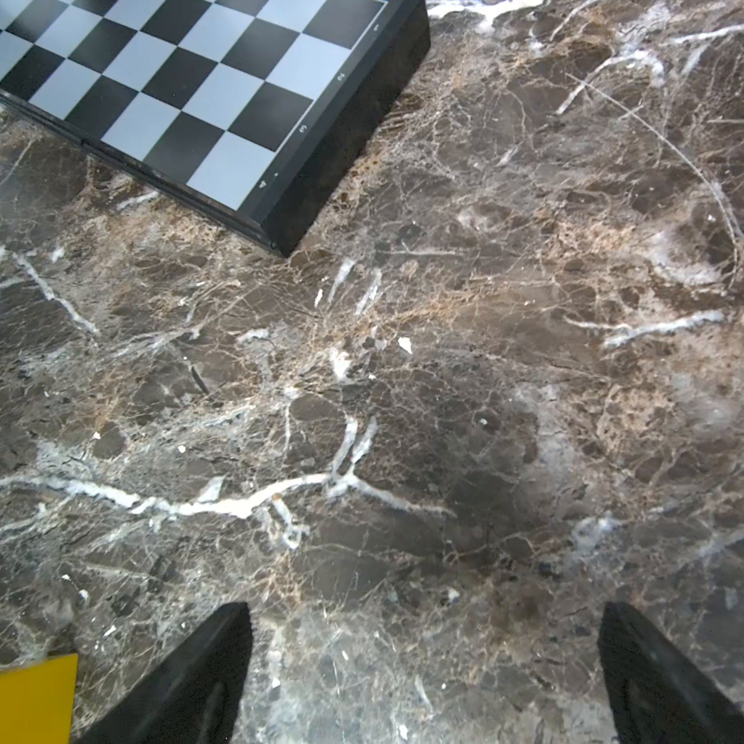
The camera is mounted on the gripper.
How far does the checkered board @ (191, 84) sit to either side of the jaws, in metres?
0.120 m to the left
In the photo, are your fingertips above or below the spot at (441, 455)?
Below
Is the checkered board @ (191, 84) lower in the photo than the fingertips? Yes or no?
No
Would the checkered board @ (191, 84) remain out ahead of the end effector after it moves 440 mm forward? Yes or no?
No
